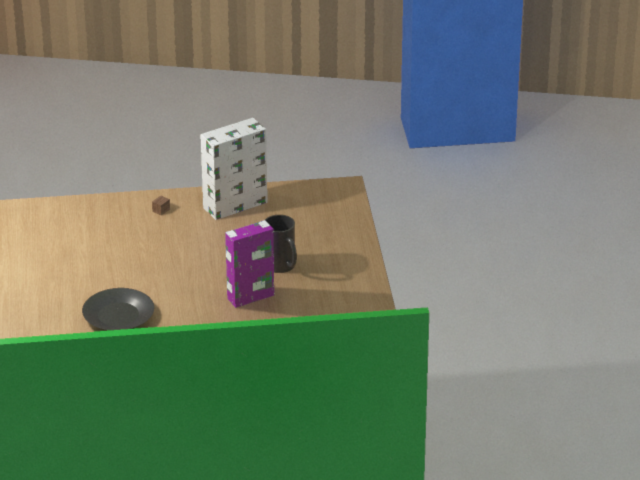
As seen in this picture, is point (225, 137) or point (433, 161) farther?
point (433, 161)

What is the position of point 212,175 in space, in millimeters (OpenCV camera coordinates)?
(-254, -152, 5414)

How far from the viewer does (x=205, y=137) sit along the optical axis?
5389mm

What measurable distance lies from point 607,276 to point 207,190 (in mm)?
1797

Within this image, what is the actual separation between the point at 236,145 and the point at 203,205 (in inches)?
7.91

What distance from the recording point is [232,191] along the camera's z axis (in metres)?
5.46

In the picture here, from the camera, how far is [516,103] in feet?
24.24

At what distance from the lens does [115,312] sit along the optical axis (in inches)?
203.33

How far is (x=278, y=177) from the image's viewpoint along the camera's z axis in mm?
7300

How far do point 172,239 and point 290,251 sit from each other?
0.31 m

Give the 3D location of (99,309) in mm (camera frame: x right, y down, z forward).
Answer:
(-497, 157, 5173)

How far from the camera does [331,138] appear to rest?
7493 millimetres

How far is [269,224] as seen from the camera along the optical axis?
17.366 ft

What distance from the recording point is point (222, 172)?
5.41 m

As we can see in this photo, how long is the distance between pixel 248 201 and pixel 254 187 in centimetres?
3.8

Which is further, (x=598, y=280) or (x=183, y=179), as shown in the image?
(x=183, y=179)

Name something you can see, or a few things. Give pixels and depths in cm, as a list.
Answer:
- plate [118, 309]: 517.4 cm
- block [161, 205]: 548.0 cm

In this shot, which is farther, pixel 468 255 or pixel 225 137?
pixel 468 255
